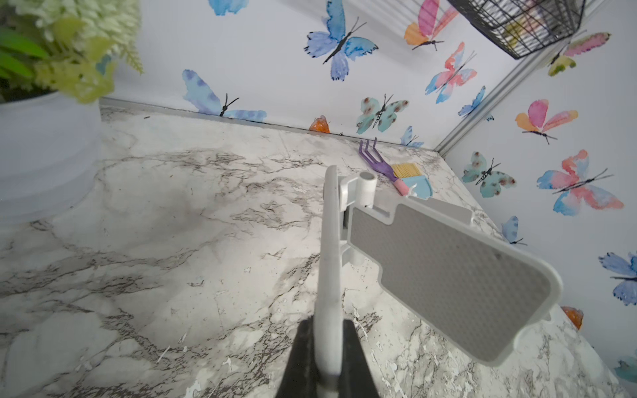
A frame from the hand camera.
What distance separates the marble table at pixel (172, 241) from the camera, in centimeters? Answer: 22.3 centimeters, roughly.
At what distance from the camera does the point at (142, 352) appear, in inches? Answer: 6.7 inches or so.
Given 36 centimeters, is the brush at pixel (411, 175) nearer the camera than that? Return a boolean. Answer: false
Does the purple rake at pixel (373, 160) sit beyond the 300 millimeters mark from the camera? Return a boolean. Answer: true
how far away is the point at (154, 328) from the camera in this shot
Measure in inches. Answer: I'd say 7.1 inches.
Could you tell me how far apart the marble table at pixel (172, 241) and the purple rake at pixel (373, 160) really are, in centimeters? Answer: It's about 41.1 centimeters.
